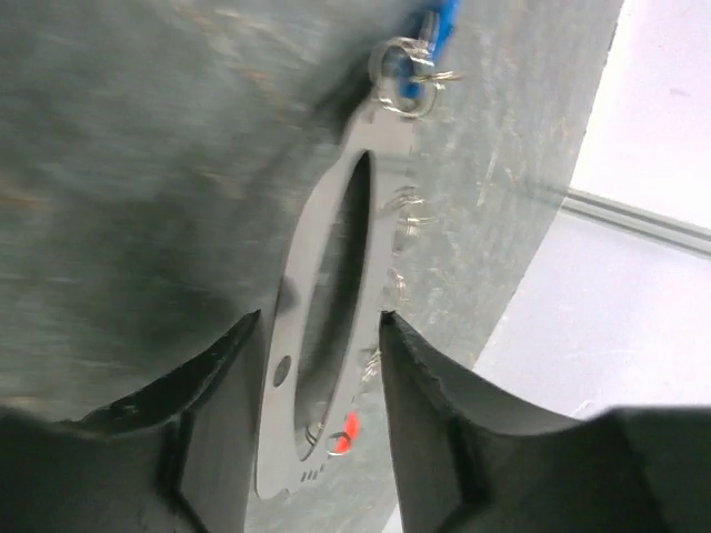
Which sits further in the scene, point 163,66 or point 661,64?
point 661,64

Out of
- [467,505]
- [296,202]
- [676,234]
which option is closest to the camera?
[467,505]

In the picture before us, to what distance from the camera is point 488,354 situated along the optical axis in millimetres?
677

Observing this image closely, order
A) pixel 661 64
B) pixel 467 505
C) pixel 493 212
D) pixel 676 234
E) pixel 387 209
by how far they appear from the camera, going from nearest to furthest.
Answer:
pixel 467 505 → pixel 387 209 → pixel 493 212 → pixel 661 64 → pixel 676 234

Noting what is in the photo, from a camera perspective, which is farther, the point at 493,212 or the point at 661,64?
the point at 661,64

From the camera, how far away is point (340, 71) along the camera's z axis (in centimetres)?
14.5

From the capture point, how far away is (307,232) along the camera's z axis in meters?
0.158

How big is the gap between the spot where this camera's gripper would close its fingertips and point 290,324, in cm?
1.8

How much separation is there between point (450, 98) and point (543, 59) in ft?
0.491

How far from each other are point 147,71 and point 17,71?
0.94 inches

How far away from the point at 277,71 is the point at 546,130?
364 millimetres

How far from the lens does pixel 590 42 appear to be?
442 millimetres

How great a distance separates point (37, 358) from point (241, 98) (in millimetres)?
74

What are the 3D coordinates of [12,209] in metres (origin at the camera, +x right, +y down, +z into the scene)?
(-0.060, -0.010, 0.080)

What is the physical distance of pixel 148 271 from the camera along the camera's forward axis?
11.1 centimetres

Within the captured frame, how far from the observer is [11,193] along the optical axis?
0.079m

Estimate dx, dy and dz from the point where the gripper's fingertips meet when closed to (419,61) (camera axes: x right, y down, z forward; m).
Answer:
(0.032, -0.086, 0.014)

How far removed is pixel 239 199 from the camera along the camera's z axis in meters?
0.129

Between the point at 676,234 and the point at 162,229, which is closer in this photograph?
the point at 162,229

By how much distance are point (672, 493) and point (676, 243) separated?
32.20 inches

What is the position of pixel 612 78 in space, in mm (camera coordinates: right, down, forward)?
(312, -229, 601)

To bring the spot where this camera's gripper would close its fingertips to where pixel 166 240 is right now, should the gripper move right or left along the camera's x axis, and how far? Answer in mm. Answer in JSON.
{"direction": "left", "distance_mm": 35}

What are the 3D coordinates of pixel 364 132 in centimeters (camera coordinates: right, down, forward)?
(0.3, -4.4, 15.9)

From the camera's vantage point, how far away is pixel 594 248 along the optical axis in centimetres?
74.0

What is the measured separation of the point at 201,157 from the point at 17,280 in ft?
0.155

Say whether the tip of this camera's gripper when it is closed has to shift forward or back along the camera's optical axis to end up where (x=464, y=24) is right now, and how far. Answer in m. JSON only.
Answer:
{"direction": "forward", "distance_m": 0.057}

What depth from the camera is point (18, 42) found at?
7.1cm
